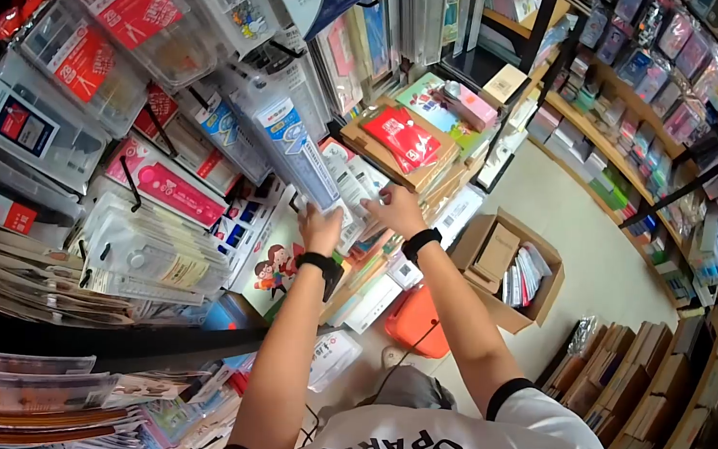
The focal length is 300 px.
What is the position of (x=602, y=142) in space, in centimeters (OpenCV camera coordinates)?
(127.5, -43.0, 110.1)

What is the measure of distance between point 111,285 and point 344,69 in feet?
1.331

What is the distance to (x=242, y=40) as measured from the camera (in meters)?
0.162

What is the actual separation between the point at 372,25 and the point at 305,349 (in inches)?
19.01

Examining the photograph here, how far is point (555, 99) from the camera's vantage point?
1.180m

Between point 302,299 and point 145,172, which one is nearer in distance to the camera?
point 145,172

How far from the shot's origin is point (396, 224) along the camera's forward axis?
45.3 cm

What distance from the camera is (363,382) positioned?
1227 millimetres

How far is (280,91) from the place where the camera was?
0.817ft

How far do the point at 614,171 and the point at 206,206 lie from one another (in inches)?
74.15

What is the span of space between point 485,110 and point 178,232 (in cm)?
61.9

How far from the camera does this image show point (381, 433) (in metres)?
0.257

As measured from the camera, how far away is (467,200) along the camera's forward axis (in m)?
1.288

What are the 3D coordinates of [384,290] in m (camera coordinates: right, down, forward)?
(0.108, 0.273, 1.200)

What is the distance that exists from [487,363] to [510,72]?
0.674m

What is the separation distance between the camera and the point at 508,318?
1.085 metres

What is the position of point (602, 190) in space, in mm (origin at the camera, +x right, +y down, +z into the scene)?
(1400, -202, 1254)

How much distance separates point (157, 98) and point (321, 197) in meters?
0.249

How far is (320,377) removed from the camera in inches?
42.97
